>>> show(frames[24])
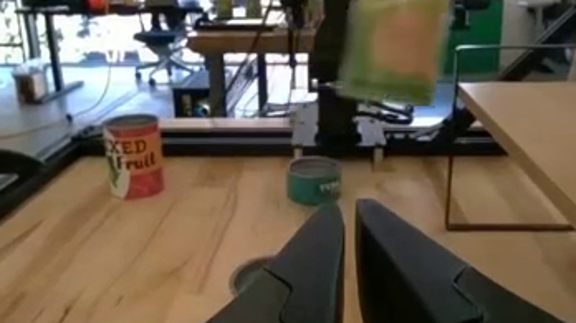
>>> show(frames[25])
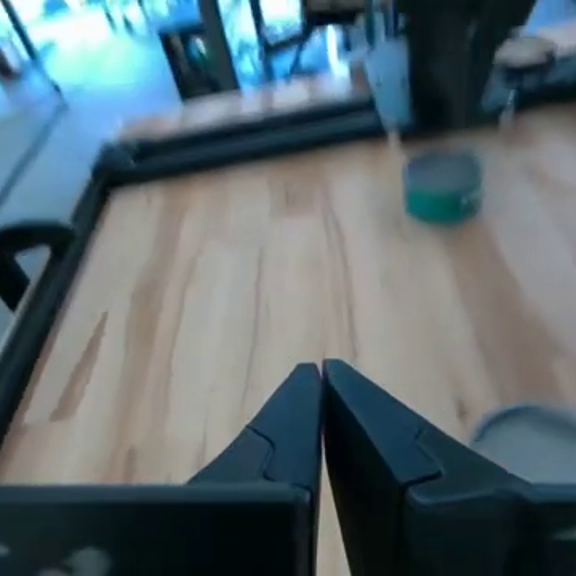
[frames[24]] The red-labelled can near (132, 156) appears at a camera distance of 24.1in.
